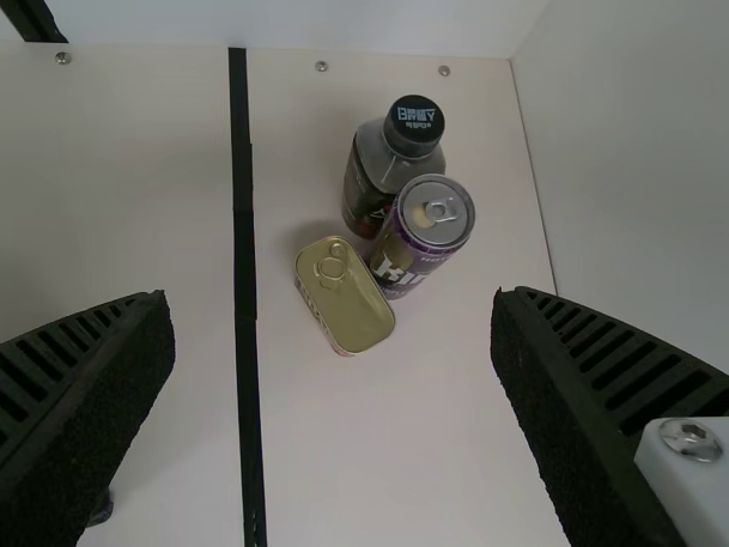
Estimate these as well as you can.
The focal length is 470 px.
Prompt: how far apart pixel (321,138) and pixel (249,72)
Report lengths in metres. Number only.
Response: 0.105

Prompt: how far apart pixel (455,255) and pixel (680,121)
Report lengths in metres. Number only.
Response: 0.217

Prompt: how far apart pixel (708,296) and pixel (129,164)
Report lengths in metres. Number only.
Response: 0.493

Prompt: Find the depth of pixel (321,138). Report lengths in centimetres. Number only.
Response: 48.6

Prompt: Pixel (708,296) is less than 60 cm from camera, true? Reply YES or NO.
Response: YES

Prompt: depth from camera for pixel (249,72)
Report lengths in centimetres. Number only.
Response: 49.2

